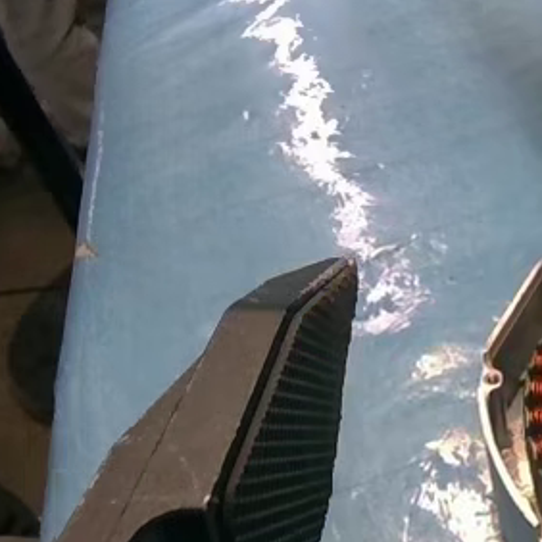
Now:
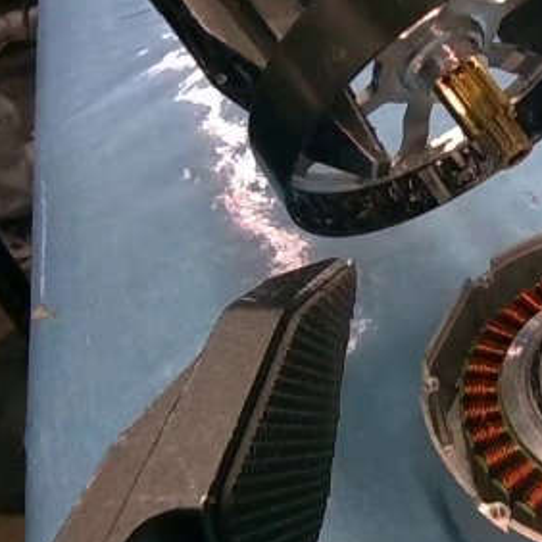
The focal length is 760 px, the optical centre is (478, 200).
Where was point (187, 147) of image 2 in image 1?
[249, 86]
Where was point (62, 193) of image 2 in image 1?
[119, 127]
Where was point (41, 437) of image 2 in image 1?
[71, 384]
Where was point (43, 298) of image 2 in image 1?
[88, 235]
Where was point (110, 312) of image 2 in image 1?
[154, 257]
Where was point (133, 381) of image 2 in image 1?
[170, 334]
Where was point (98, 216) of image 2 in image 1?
[152, 153]
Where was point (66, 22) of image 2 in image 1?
out of view
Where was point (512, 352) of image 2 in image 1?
out of view
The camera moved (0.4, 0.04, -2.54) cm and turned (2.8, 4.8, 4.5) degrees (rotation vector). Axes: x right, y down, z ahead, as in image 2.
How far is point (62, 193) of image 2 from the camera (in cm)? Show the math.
Same point in image 1: (119, 127)
Lens distortion: small
With the camera's turn undone = (119, 127) rotated by (-2.8, -4.8, -4.5) degrees = (35, 194)
Shift in x = 35 - 62 = -27 px
Pixels from centre = 35 - 478 = -443 px
Depth = (focal length · move right - pixels from centre · move ahead) / shift = (760 · 0.4 - (-443) · (-2.54)) / (-27) = (304 - 1125.22) / (-27) = -821.22 / (-27) = 30.4 cm
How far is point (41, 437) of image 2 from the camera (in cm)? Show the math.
Same point in image 1: (71, 384)
Lens distortion: too large to triangulate
Depth ≈ 21.5 cm
